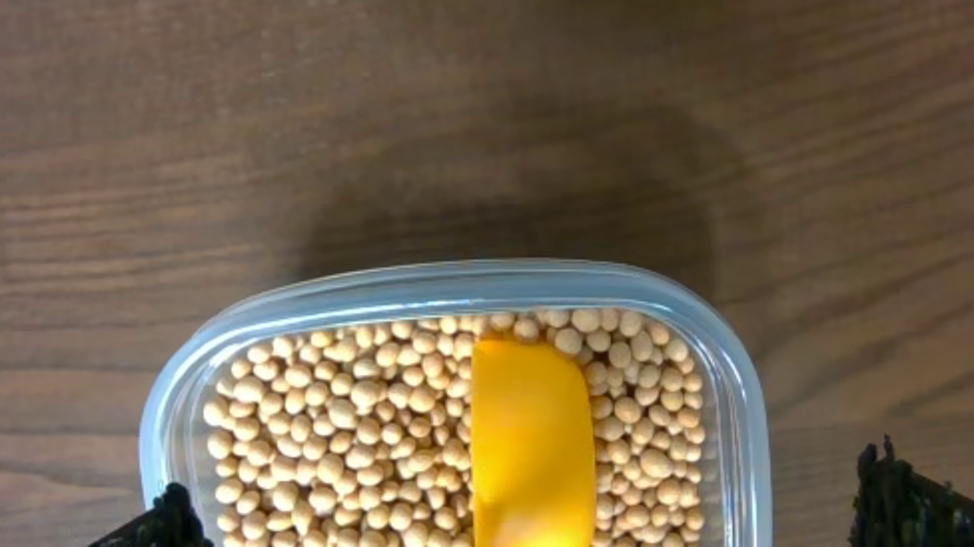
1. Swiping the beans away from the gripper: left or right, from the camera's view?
left
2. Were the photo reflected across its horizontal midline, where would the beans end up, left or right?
left
